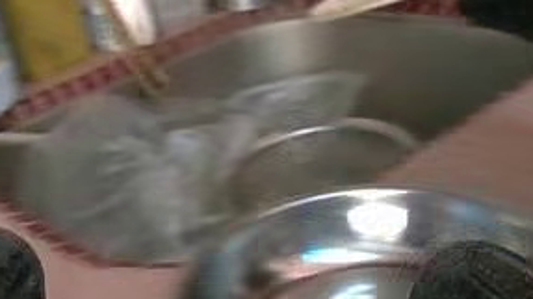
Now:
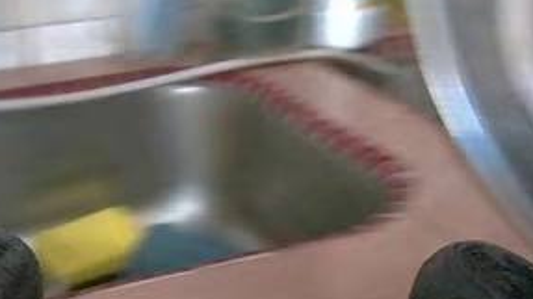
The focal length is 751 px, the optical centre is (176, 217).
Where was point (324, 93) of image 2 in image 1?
out of view
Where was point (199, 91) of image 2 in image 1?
out of view
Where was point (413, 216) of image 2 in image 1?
out of view
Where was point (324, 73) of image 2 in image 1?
out of view
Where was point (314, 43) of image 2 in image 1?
out of view
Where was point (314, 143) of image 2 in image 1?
out of view
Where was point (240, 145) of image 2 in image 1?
out of view
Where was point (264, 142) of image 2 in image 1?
out of view
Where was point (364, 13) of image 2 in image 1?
out of view
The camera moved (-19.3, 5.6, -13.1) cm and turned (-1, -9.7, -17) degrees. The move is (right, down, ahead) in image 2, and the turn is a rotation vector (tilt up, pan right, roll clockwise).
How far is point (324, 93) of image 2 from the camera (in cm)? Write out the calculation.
In image 1: out of view, so can't triangulate
Depth by eye: about 61.0 cm
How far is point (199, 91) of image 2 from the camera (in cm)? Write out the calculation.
In image 1: out of view, so can't triangulate
Depth by eye: about 66.6 cm
